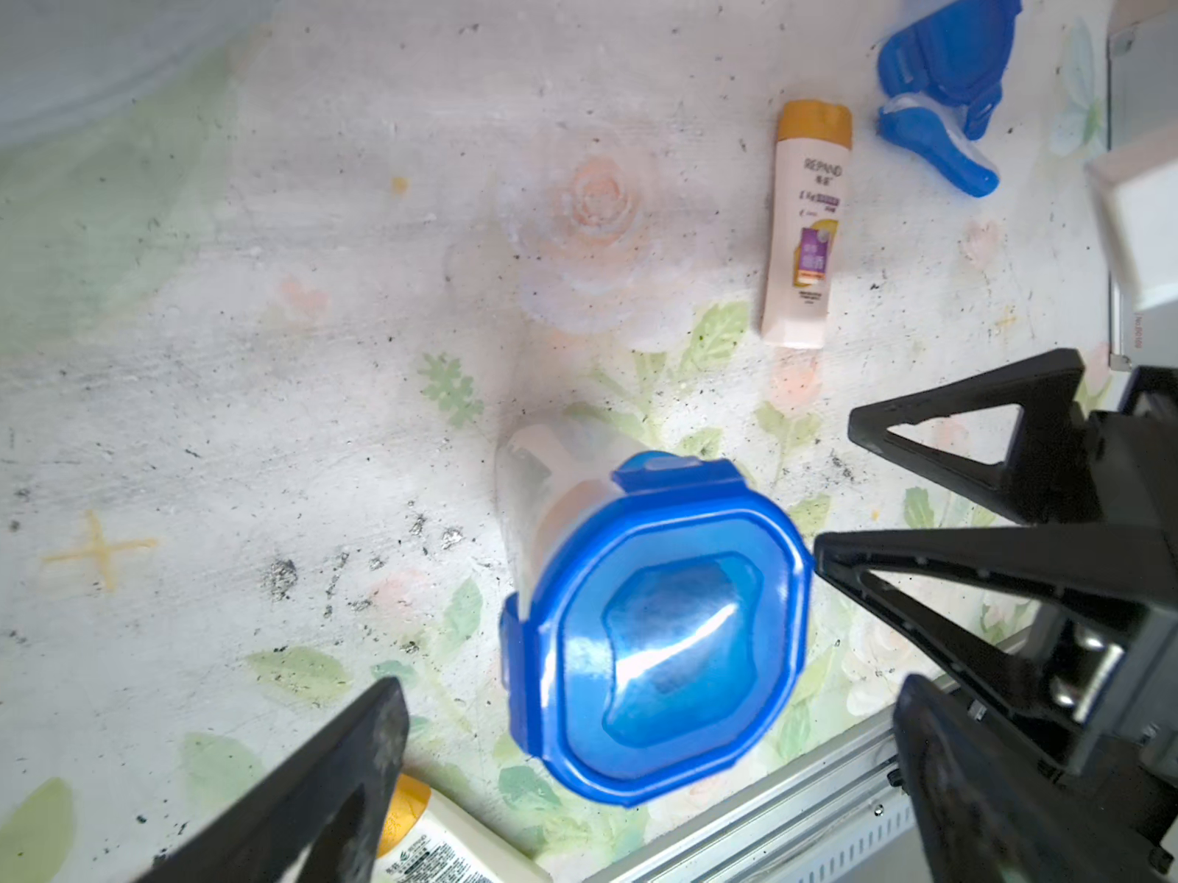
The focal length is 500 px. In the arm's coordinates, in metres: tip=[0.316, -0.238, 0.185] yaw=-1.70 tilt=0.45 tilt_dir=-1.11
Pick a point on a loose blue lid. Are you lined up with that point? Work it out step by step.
Loose blue lid: pixel (953, 53)
Going straight down, the gripper lands at: (613, 622)
Offset right in the picture: about 0.266 m
Offset up in the picture: about 0.212 m
Picture right, in the arm's axes = (cos(yaw), sin(yaw)) = (cos(-1.70), sin(-1.70)) = (-0.129, -0.992)
Picture up, in the arm's axes = (-sin(yaw), cos(yaw)) = (0.992, -0.129)
Move = offset right * picture right + offset up * picture up = 0.266 * (-0.129, -0.992) + 0.212 * (0.992, -0.129) = (0.176, -0.291) m
Target = tip + move = (0.316, -0.238) + (0.176, -0.291) = (0.492, -0.529) m
Distance to move = sqrt(0.176^2 + (-0.291)^2) = 0.340 m
Lined up (within 0.02 m)? 0.340 >= 0.02, so no
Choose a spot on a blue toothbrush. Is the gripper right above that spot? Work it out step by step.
Blue toothbrush: pixel (939, 145)
Going straight down, the gripper lands at: (613, 622)
Offset right in the picture: about 0.256 m
Offset up in the picture: about 0.161 m
Picture right, in the arm's axes = (cos(yaw), sin(yaw)) = (cos(-1.70), sin(-1.70)) = (-0.129, -0.992)
Picture up, in the arm's axes = (-sin(yaw), cos(yaw)) = (0.992, -0.129)
Move = offset right * picture right + offset up * picture up = 0.256 * (-0.129, -0.992) + 0.161 * (0.992, -0.129) = (0.127, -0.275) m
Target = tip + move = (0.316, -0.238) + (0.127, -0.275) = (0.443, -0.513) m
Distance to move = sqrt(0.127^2 + (-0.275)^2) = 0.303 m
Lined up (within 0.02 m)? 0.303 >= 0.02, so no
